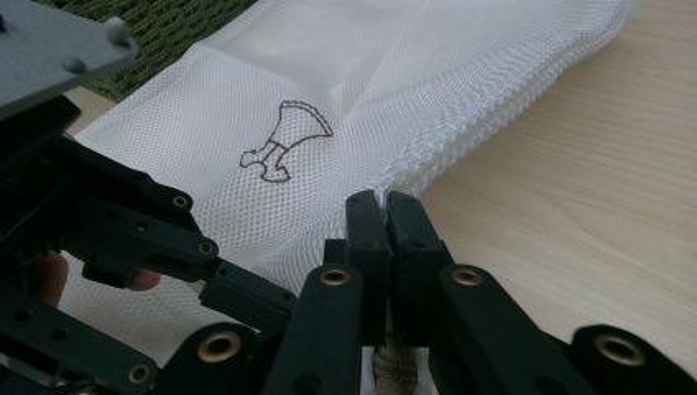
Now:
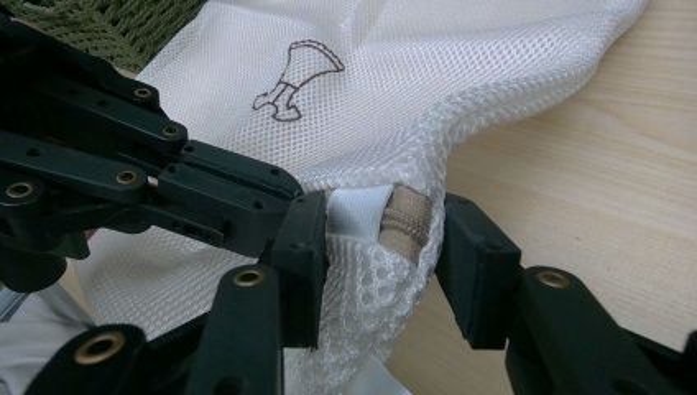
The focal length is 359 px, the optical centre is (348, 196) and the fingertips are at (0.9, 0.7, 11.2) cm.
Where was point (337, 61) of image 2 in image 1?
[327, 127]
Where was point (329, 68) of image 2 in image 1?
[319, 132]
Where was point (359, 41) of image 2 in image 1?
[348, 109]
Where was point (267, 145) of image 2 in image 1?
[254, 206]
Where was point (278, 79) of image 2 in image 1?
[268, 137]
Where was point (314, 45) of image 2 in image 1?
[306, 108]
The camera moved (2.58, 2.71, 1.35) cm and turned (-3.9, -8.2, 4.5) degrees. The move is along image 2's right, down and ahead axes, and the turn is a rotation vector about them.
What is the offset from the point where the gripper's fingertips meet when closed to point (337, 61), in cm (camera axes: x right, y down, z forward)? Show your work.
In image 1: (327, 127)
Lens distortion: small
Corrected for the turn = (327, 127) rotated by (3.9, 8.2, -4.5) degrees = (372, 101)
Shift in y = 101 - 61 = 40 px
Pixels from centre = 101 - 196 = -95 px
Depth = (focal length * move down - pixels from centre * move ahead) / shift = (359 * 2.71 - (-95) * 1.35) / 40 = (972.89 - (-128.25)) / 40 = 1101.14 / 40 = 27.5 cm
Right of the camera = (x - centre x) * depth / focal length = (337 - 348) * 27.5 / 359 = -0.8 cm
Down from the camera = (y - centre y) * depth / focal length = (61 - 196) * 27.5 / 359 = -10.3 cm
From the fingertips = (right, down, depth) - fingertips = (-0.8, -10.3, 27.5) - (0.9, 0.7, 11.2) = (-1.7, -11.0, 16.3) cm
If I closed now, would that point be between the fingertips? no
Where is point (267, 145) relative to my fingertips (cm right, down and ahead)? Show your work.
In image 1: (254, 206)
Lens distortion: small
Corrected for the turn = (254, 206) rotated by (3.9, 8.2, -4.5) degrees = (307, 187)
Shift in y = 187 - 145 = 42 px
Pixels from centre = 187 - 196 = -9 px
Depth = (focal length * move down - pixels from centre * move ahead) / shift = (359 * 2.71 - (-9) * 1.35) / 42 = (972.89 - (-12.15)) / 42 = 985.04 / 42 = 23.5 cm
Right of the camera = (x - centre x) * depth / focal length = (267 - 348) * 23.5 / 359 = -5.3 cm
Down from the camera = (y - centre y) * depth / focal length = (145 - 196) * 23.5 / 359 = -3.3 cm
From the fingertips = (right, down, depth) - fingertips = (-5.3, -3.3, 23.5) - (0.9, 0.7, 11.2) = (-6.2, -4.0, 12.3) cm
If I closed now, would that point be between the fingertips? no
